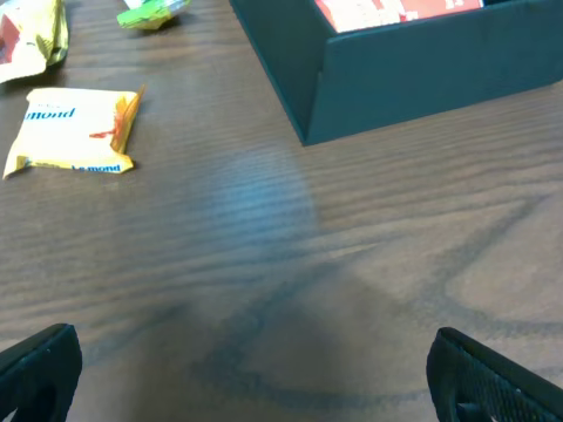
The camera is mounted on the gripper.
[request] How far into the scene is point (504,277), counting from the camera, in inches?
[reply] ~8 inches
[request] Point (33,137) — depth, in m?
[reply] ~0.20 meters
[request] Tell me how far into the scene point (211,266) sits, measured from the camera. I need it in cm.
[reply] ~20 centimeters
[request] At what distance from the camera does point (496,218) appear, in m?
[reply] ~0.23 meters
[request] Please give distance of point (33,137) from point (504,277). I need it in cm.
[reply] ~27 centimeters
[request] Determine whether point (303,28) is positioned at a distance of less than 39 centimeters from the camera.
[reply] Yes
